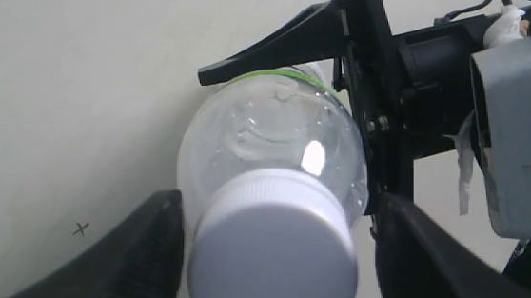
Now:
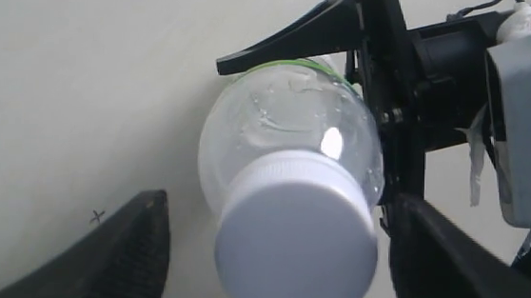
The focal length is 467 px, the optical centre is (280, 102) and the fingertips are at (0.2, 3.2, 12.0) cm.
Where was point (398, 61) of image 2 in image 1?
[383, 67]
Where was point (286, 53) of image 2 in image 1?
[271, 61]
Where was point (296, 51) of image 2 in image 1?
[281, 59]
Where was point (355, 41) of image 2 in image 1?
[340, 48]
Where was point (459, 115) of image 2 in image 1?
[446, 122]
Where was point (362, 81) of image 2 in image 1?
[348, 88]
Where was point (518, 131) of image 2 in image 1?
[503, 139]
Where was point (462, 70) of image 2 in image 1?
[448, 76]
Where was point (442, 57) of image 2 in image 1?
[427, 63]
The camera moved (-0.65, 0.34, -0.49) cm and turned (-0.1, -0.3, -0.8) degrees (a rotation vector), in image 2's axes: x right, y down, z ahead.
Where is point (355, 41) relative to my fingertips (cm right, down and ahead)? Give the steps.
In image 1: (340, 48)
Lens distortion: small
With the camera's turn undone = (340, 48) rotated by (0.1, 0.3, 0.8) degrees = (343, 48)
Parallax in x = 343 − 355 = -12 px
Pixels from centre = 343 − 280 = 63 px
Depth = (focal length × move right − pixels from centre × move ahead) ÷ parallax = (467 × (-0.65) − 63 × (-0.49)) ÷ (-12) = (-303.55 − (-30.87)) ÷ (-12) = -272.68 ÷ (-12) = 22.7 cm
Right of the camera = (x − centre x) × depth ÷ focal length = (355 − 280) × 22.7 ÷ 467 = 3.6 cm
Down from the camera = (y − centre y) × depth ÷ focal length = (41 − 102) × 22.7 ÷ 467 = -3.0 cm
From the fingertips = (right, down, depth) − fingertips = (3.6, -3.0, 22.7) − (0.2, 3.2, 12.0) = (3.4, -6.2, 10.7) cm
Between the fingers? no
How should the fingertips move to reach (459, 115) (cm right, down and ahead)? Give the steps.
In image 1: (446, 122)
Lens distortion: small, but the point shifts too little to triangulate reliably
Estimated depth ≈ 22.1 cm
Right of the camera = (x − centre x) × depth ÷ focal length = (459 − 280) × 22.1 ÷ 467 = 8.5 cm
Down from the camera = (y − centre y) × depth ÷ focal length = (115 − 102) × 22.1 ÷ 467 = 0.6 cm
From the fingertips = (right, down, depth) − fingertips = (8.5, 0.6, 22.1) − (0.2, 3.2, 12.0) = (8.3, -2.6, 10.1) cm
Between the fingers? no
